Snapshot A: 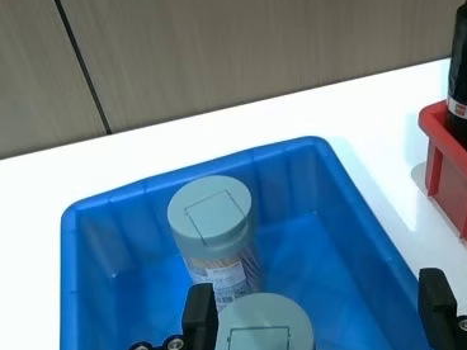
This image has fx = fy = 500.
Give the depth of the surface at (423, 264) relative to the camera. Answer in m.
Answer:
About 0.337 m.
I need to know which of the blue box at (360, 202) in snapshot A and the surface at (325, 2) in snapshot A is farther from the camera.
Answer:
The surface at (325, 2) in snapshot A.
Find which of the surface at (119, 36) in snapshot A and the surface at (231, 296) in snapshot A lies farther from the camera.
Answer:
The surface at (119, 36) in snapshot A.
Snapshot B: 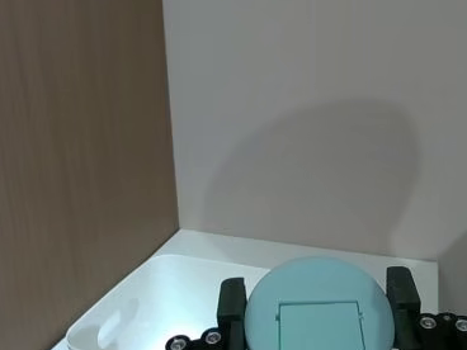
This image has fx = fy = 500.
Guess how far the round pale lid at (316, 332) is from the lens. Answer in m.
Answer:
About 0.166 m.
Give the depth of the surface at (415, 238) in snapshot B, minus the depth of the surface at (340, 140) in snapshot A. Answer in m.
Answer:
0.392 m.
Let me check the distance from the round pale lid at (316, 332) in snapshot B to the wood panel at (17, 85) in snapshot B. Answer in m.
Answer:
About 0.536 m.
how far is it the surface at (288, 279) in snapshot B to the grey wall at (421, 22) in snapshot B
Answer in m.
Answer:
About 0.644 m.
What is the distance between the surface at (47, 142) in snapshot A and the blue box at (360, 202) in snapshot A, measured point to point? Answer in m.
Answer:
About 0.317 m.
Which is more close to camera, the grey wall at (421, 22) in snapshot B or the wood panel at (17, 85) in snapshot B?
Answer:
The wood panel.
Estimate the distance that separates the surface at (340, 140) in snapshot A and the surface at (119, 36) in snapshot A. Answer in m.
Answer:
About 0.213 m.
